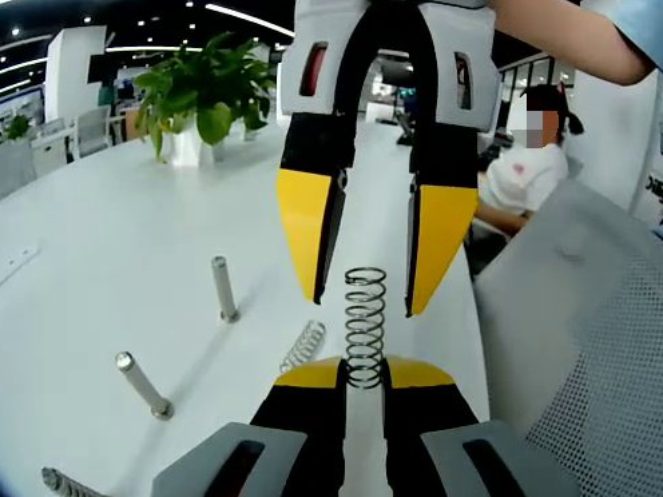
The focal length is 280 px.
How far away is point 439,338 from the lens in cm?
22.2

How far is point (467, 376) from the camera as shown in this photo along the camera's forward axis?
0.187 meters

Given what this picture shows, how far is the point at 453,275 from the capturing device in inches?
11.88

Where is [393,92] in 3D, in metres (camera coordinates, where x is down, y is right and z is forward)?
(-2.937, 1.128, 4.664)

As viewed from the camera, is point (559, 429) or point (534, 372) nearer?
point (559, 429)

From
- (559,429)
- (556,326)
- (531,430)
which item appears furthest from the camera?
(556,326)

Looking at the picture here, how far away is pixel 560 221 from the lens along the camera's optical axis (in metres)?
0.199

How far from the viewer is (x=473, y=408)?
0.161 meters

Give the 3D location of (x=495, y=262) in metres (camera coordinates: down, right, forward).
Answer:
(0.017, 0.183, 0.280)

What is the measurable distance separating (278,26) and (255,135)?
5.484 metres

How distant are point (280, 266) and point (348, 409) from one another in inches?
6.65

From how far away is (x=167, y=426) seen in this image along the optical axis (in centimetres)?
13.3

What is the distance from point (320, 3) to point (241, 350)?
0.221 metres

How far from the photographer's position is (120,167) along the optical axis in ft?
1.879

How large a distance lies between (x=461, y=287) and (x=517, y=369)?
118mm

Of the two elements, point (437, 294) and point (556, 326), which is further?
point (437, 294)

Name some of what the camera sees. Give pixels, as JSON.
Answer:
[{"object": "grey coiled wire spring", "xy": [366, 321]}, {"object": "white worktop", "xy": [78, 258]}]

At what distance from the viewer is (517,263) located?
0.778ft
